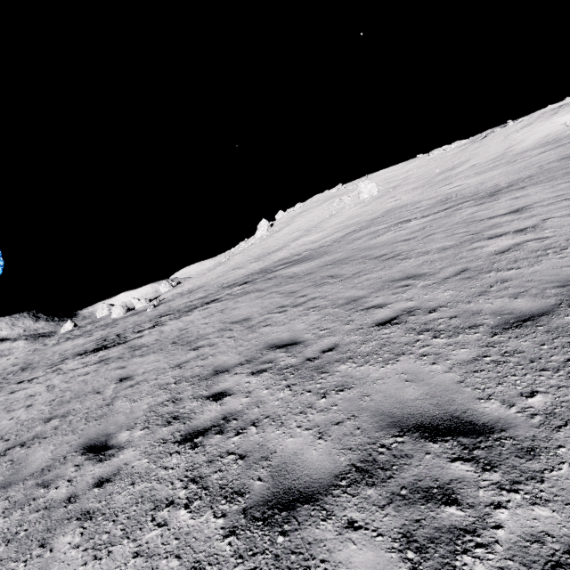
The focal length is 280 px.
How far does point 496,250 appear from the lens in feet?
24.9

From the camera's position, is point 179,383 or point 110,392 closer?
point 179,383

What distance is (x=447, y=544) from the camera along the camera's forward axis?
1.98 m

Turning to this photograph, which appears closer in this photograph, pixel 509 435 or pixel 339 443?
pixel 509 435

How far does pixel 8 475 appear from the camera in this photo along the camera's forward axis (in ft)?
17.9

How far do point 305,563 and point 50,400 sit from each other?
36.9ft

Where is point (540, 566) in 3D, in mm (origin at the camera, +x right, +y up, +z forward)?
(1530, -1690, 1709)

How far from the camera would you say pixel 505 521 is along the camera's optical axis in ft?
6.51

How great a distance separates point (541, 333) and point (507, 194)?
1401cm

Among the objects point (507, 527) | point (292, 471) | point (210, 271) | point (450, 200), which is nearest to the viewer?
point (507, 527)

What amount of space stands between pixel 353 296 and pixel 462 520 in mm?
6509

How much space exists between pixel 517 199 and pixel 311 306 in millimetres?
11142

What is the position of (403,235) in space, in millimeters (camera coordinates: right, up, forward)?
(6098, 2535, 14617)

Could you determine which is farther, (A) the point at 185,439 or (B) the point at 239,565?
(A) the point at 185,439

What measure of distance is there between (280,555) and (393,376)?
250cm

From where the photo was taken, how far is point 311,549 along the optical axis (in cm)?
226

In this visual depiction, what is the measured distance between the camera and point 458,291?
5992 mm

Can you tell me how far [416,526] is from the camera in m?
2.15

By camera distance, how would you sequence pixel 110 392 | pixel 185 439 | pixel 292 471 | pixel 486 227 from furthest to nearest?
pixel 486 227, pixel 110 392, pixel 185 439, pixel 292 471

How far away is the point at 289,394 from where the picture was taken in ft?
14.9

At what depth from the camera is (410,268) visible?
8930 millimetres

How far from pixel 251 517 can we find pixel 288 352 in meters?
3.59

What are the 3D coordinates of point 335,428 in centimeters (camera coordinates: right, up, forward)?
(61, -174, 346)
